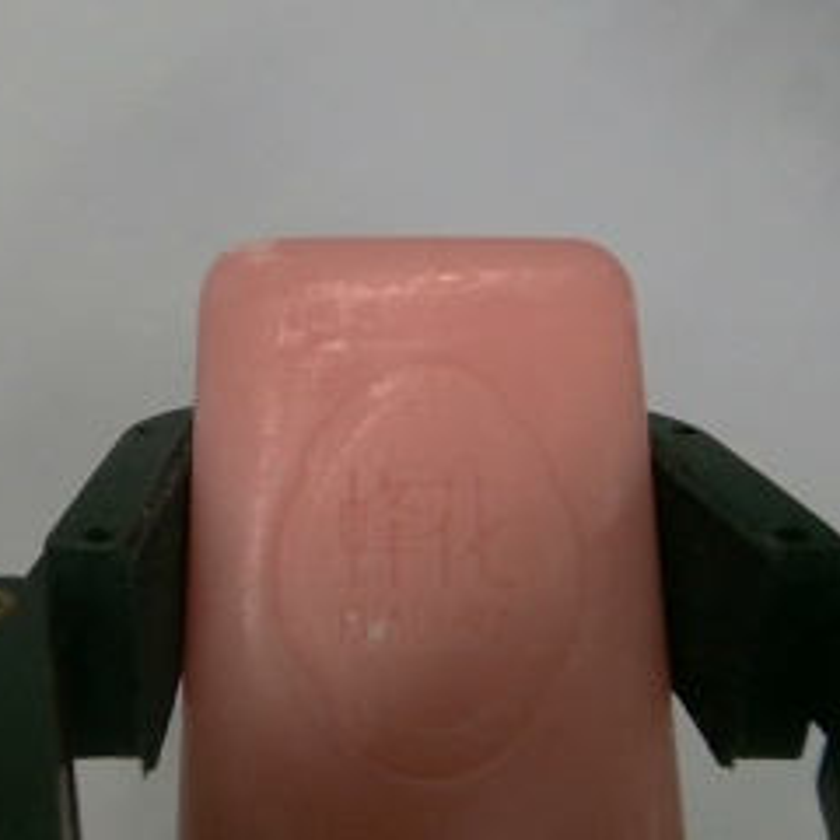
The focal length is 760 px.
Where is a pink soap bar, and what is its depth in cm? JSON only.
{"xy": [425, 691], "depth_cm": 7.6}
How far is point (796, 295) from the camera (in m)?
0.187
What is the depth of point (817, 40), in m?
0.215
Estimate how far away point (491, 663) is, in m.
0.076
